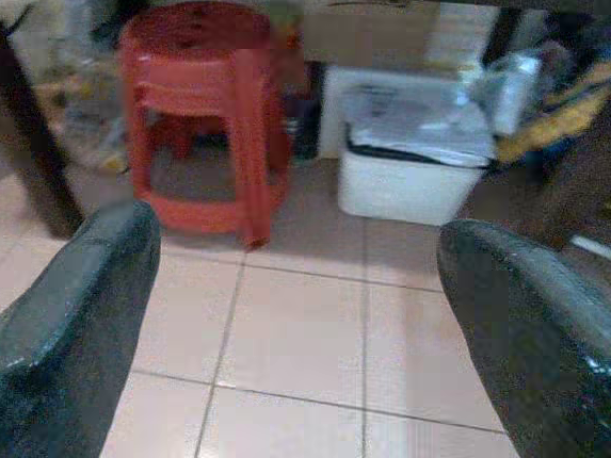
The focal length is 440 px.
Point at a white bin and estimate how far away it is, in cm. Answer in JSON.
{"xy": [414, 165], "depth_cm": 95.6}
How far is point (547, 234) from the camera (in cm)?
80.2
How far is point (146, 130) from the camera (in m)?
0.899
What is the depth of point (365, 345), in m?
0.884
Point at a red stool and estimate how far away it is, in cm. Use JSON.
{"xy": [207, 108], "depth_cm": 80.2}
